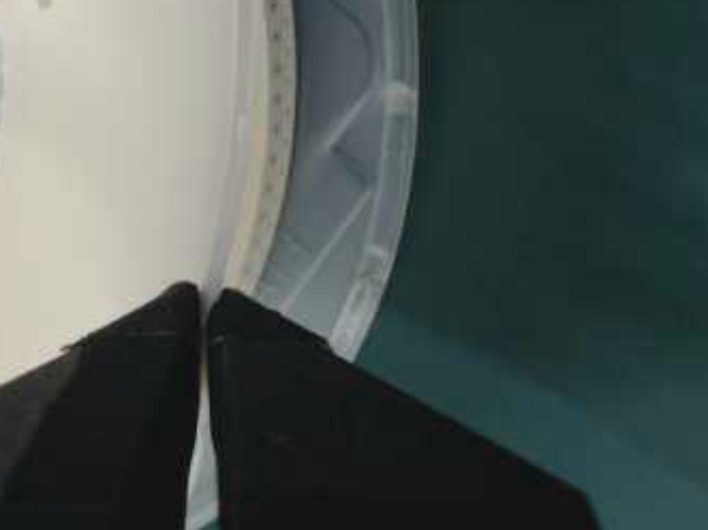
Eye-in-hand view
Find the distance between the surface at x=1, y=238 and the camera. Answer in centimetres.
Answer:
Depth: 19.2 cm.
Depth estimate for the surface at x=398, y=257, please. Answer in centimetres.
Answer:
The camera is 18.5 cm from the surface at x=398, y=257.
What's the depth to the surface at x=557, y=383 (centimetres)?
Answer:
I'd estimate 17.2 cm.
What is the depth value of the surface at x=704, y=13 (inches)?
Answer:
The surface at x=704, y=13 sits about 6.0 in away.
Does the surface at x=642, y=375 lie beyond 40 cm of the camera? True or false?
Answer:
False.
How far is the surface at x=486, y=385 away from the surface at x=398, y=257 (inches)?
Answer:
Estimated: 0.8 in.
